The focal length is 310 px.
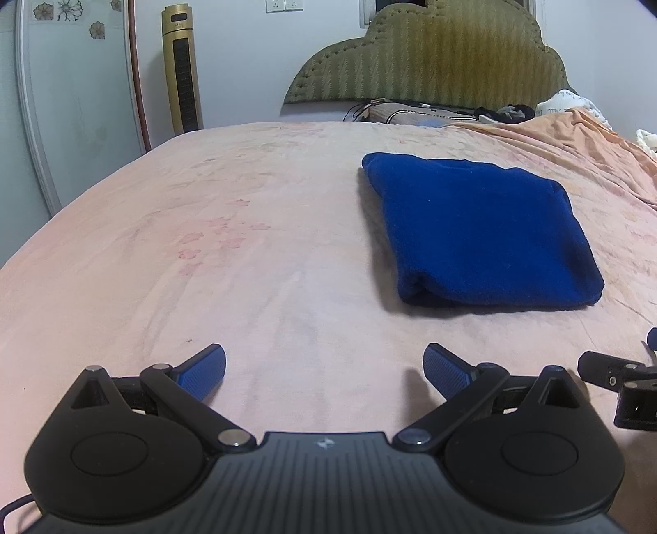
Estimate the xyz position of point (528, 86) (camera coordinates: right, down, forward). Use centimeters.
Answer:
(118.5, -108.7, 124.8)

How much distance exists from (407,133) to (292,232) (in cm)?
46.4

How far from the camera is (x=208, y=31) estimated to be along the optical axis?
3.288 feet

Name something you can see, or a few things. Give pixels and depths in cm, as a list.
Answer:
- blue fleece garment [481, 234]: 20.3 cm
- padded olive headboard [431, 58]: 116.3 cm
- tall gold tower fan [181, 70]: 91.0 cm

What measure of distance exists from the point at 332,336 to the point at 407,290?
52 mm

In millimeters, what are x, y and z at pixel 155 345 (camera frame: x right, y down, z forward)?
(-104, 45, 165)

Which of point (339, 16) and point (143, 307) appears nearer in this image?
point (143, 307)

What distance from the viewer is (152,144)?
1282 millimetres

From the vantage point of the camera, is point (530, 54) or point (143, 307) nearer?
point (143, 307)

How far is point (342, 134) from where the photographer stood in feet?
1.867

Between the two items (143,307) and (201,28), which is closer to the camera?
(143,307)

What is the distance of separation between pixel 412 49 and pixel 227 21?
871mm

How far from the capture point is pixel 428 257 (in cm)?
17.4

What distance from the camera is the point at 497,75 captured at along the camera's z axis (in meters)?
1.219

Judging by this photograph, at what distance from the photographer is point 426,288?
173mm

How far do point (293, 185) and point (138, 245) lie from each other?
0.615 ft

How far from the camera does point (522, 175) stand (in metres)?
0.254

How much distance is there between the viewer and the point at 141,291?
0.675 feet
